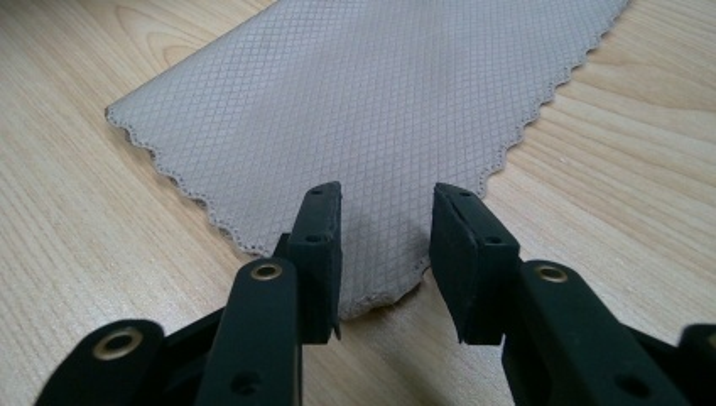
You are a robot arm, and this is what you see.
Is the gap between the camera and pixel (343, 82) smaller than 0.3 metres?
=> yes
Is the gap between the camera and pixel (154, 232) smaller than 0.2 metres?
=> yes
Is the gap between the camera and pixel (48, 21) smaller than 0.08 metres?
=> no
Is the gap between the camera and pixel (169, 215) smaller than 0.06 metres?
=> no
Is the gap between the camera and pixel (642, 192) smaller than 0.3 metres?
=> yes
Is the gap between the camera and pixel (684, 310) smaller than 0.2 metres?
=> yes
